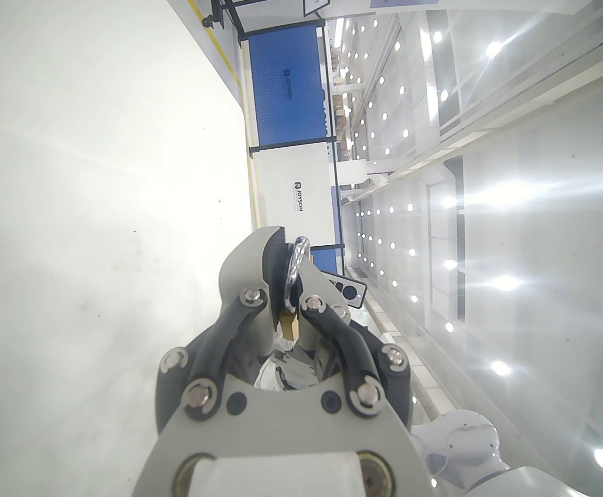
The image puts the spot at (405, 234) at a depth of 5.94 m.
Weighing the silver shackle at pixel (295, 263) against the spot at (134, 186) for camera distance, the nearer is the silver shackle at pixel (295, 263).
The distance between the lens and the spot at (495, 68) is 2.88 m.
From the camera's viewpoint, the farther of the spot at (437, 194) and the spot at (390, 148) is the spot at (390, 148).
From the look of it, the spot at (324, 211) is 2.81 m from the camera.
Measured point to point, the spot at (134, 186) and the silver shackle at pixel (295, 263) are 0.22 m apart.
